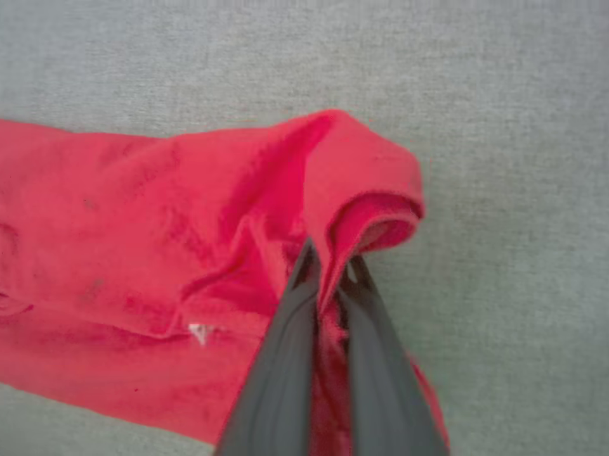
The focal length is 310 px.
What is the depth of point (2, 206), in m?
0.169
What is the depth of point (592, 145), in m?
0.120
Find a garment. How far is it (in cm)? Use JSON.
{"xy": [127, 235], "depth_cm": 15.3}
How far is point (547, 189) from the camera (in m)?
0.122
